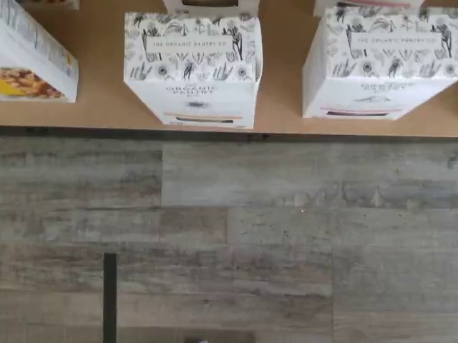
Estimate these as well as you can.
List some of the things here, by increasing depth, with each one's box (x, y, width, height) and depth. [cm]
1. white patterned box: [303, 7, 155, 112]; 38.1 cm
2. white patterned box: [125, 13, 138, 116]; 38.2 cm
3. white patterned box: [0, 0, 79, 102]; 45.5 cm

